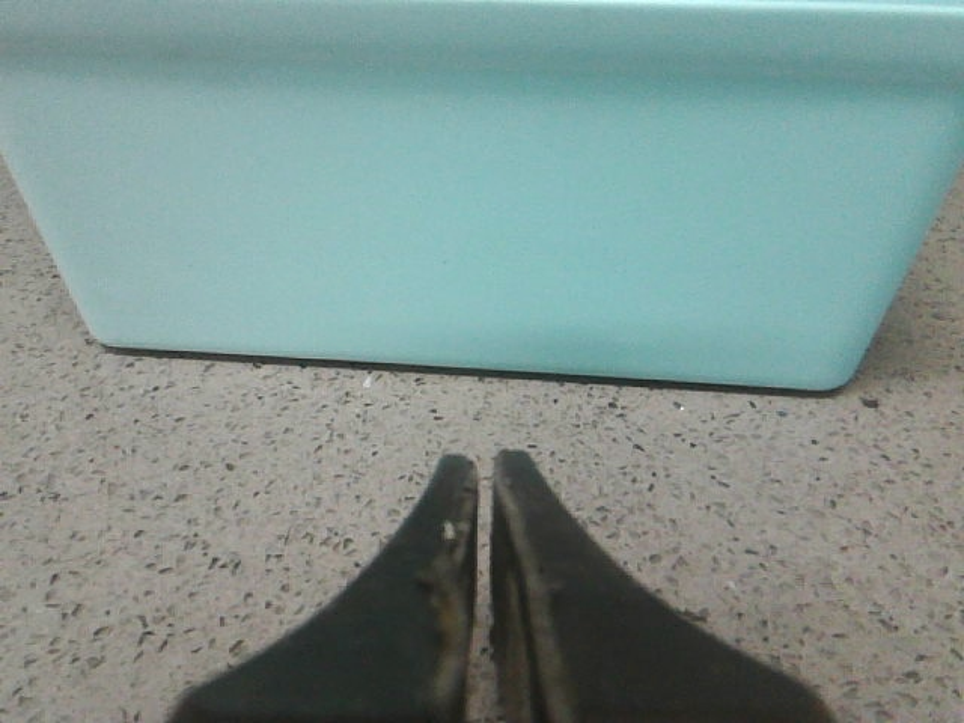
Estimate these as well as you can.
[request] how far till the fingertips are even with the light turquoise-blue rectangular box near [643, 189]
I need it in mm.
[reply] ~70 mm
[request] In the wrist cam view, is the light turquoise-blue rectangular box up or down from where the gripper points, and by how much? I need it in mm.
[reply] up by 43 mm
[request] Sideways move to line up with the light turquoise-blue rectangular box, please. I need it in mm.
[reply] right by 38 mm
